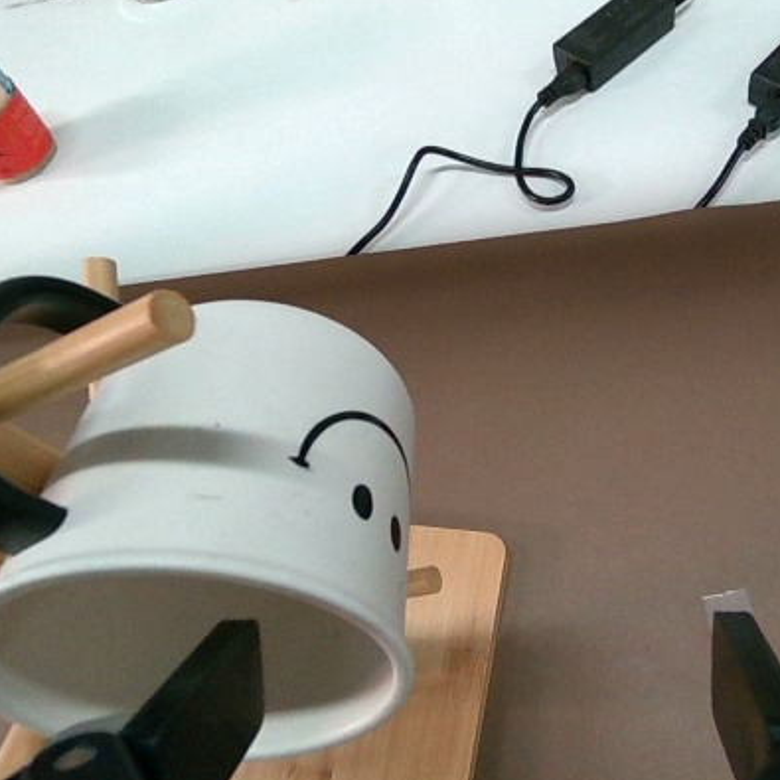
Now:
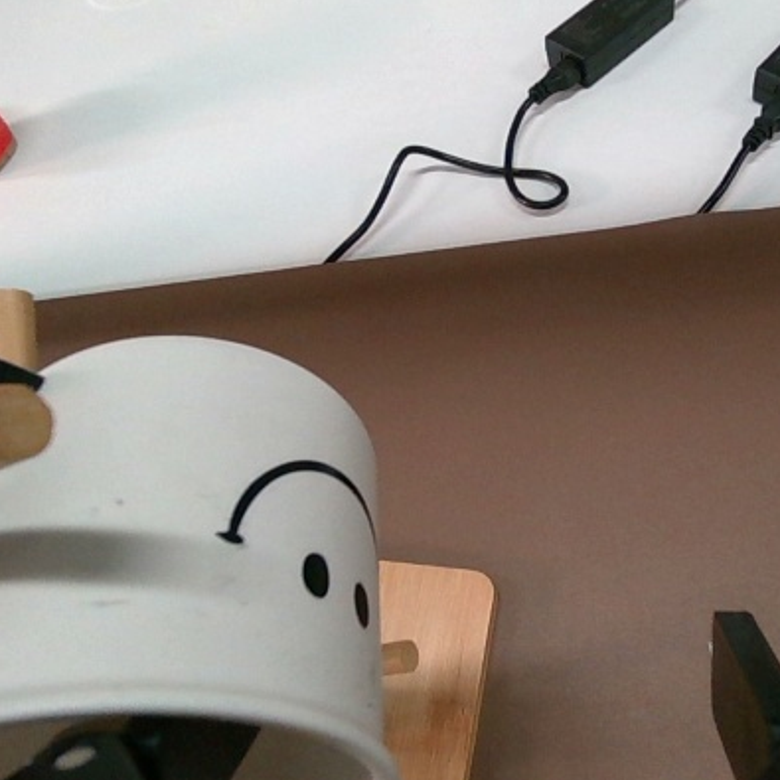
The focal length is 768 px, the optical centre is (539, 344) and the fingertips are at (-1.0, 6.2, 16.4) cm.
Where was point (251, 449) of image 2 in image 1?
[317, 396]
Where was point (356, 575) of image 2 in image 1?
[393, 509]
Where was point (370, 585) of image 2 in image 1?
[403, 519]
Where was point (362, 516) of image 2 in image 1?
[401, 464]
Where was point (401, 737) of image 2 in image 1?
[422, 679]
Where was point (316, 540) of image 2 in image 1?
[364, 475]
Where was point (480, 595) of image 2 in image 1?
[493, 554]
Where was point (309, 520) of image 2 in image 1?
[360, 459]
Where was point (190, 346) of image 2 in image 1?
[266, 309]
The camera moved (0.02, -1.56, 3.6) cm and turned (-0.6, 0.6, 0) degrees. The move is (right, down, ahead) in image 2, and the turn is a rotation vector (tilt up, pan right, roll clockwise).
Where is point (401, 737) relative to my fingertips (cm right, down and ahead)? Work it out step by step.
In image 1: (422, 679)
Lens distortion: small
Corrected for the turn = (422, 679) rotated by (0.6, -0.6, 0) degrees = (414, 670)
Disparity in y = 670 − 737 = -67 px
Pixels from centre = 670 − 344 = 326 px
Depth = (focal length × move down − pixels from centre × move ahead) / disparity = (768 × (-1.56) − 326 × 3.6) / (-67) = (-1198.08 − 1173.6) / (-67) = -2371.68 / (-67) = 35.4 cm
Right of the camera ≈ -6.4 cm
Down from the camera ≈ 18.3 cm
From the fingertips = (right, down, depth) − fingertips = (-6.4, 18.3, 35.4) − (-1.0, 6.2, 16.4) = (-5.4, 12.1, 19.0) cm
Would the fingertips close on that exact spot? no
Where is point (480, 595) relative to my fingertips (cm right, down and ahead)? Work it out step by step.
In image 1: (493, 554)
Lens distortion: small
Corrected for the turn = (493, 554) rotated by (0.6, -0.6, 0) degrees = (485, 546)
Disparity in y = 546 − 595 = -49 px
Pixels from centre = 546 − 344 = 202 px
Depth = (focal length × move down − pixels from centre × move ahead) / disparity = (768 × (-1.56) − 202 × 3.6) / (-49) = (-1198.08 − 727.2) / (-49) = -1925.28 / (-49) = 39.3 cm
Right of the camera = (x − centre x) × depth / focal length = (480 − 539) × 39.3 / 768 = -3.0 cm
Down from the camera = (y − centre y) × depth / focal length = (595 − 344) × 39.3 / 768 = 12.8 cm
From the fingertips = (right, down, depth) − fingertips = (-3.0, 12.8, 39.3) − (-1.0, 6.2, 16.4) = (-2.0, 6.6, 22.9) cm
Would the fingertips close on that exact spot? no
